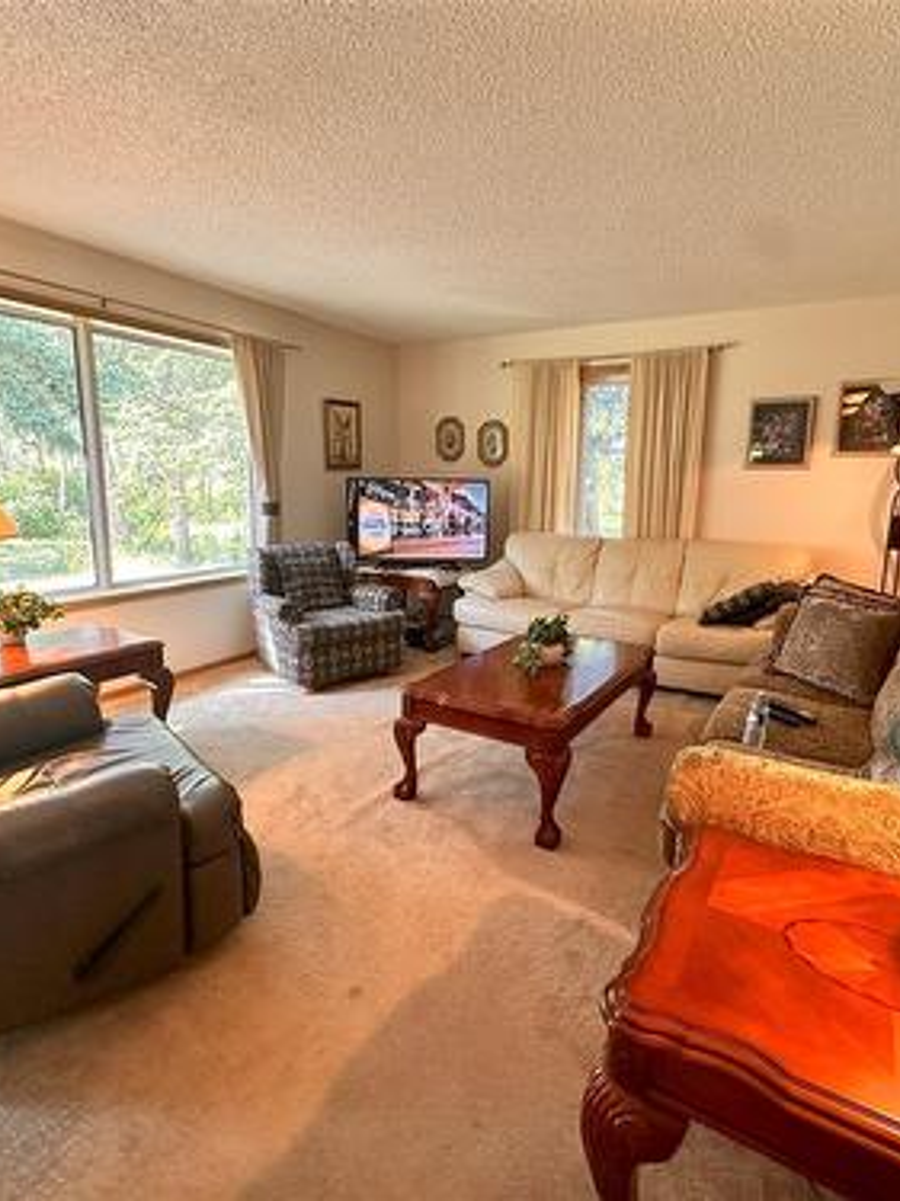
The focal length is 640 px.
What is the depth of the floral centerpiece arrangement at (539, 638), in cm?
271.6
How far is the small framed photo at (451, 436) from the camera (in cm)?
532.8
